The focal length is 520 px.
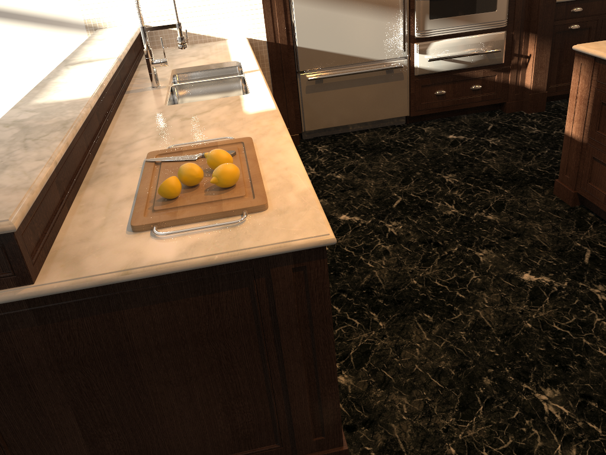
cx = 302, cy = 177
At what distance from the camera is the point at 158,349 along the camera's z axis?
4.69 ft

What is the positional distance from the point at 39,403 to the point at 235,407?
1.79 feet

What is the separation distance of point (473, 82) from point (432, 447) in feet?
10.6

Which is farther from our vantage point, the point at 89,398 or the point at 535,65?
the point at 535,65

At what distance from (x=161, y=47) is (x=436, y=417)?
3039 mm

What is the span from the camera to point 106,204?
1.61 m

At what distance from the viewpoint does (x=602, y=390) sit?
1.91 meters

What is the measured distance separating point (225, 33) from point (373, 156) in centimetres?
142

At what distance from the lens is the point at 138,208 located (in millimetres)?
1516

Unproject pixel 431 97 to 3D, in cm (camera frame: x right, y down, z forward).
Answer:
(107, -67, 434)

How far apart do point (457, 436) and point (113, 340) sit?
120cm

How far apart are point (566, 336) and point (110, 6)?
11.1 ft

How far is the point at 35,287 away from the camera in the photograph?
1.25 meters

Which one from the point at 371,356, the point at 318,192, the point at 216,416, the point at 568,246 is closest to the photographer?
the point at 216,416

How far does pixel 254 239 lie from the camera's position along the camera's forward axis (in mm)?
1344

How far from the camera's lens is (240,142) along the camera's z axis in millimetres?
1918

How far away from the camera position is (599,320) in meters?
2.22

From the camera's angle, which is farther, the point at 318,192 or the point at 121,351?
the point at 318,192

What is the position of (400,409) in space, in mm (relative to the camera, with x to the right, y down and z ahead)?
(357, 846, 1914)

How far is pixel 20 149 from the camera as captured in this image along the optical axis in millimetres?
1580

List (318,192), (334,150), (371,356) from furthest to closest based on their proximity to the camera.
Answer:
(334,150)
(318,192)
(371,356)

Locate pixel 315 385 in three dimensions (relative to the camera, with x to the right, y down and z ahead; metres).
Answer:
(0.04, 0.62, 1.57)

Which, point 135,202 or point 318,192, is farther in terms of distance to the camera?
point 318,192
